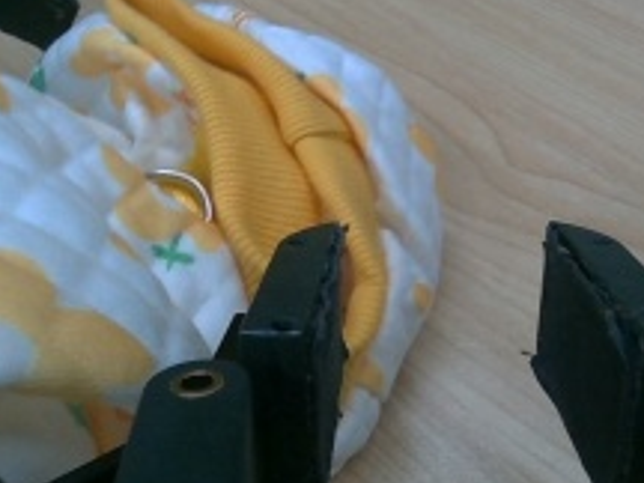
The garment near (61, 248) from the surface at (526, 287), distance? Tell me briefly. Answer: That's roughly 11.1 centimetres.
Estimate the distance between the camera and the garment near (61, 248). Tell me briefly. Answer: 10.7 centimetres or so.
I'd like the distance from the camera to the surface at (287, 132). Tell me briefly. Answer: Somewhere near 14.3 centimetres.
